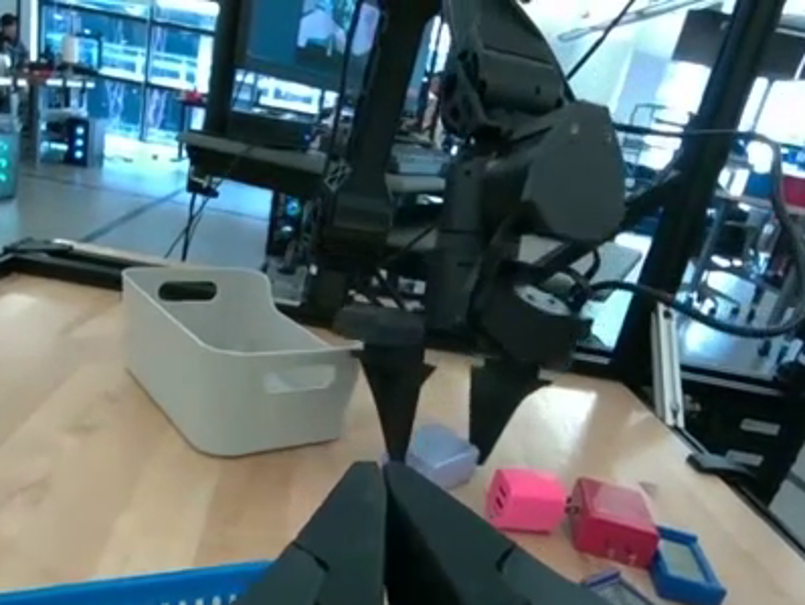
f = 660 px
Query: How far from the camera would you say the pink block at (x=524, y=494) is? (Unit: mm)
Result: About 427 mm from the camera.
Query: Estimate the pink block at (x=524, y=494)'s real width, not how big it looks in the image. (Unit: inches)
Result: I'd put it at 1.9 in.
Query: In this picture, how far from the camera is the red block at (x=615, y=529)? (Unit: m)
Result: Approximately 0.418 m.
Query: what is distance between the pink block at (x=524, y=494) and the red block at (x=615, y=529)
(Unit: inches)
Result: I'd say 2.4 in.
